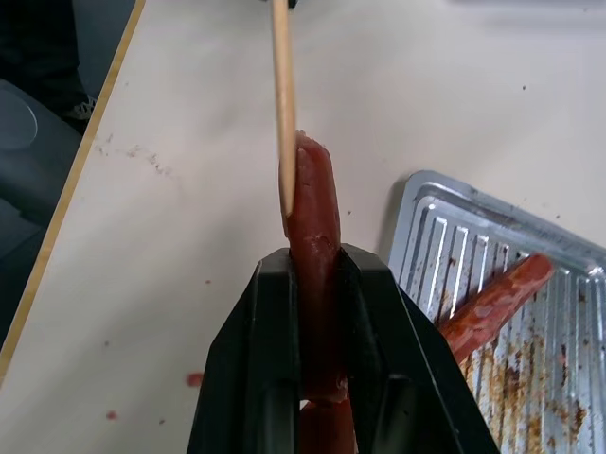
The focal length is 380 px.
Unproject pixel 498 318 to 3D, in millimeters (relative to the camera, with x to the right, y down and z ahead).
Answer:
(96, 44, 178)

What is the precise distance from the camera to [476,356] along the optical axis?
0.18 meters

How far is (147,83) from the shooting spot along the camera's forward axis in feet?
0.74

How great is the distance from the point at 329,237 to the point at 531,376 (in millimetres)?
163

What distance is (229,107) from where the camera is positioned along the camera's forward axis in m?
0.23

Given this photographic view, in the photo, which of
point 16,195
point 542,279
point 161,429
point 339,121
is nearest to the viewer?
point 161,429

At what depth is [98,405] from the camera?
0.16 meters

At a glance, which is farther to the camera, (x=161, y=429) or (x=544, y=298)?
(x=544, y=298)

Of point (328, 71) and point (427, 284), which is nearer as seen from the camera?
point (427, 284)

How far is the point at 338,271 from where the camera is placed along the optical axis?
8.5cm

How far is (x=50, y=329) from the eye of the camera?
16.4 centimetres

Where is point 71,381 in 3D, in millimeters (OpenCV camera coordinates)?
(-97, 67, 158)

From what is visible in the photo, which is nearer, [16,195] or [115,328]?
[115,328]

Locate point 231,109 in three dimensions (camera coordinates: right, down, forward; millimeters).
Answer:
(-41, -71, 227)

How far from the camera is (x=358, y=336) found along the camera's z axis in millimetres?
70

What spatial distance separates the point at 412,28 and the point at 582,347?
9.33 inches

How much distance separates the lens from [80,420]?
0.15 metres

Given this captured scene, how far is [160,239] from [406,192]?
0.438 feet

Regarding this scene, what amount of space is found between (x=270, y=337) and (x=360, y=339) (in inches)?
0.68

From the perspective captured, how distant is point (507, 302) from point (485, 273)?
0.02m

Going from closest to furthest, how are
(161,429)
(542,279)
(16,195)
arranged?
(161,429), (542,279), (16,195)

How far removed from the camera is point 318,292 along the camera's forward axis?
0.08 meters

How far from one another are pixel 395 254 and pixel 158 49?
19.4 cm
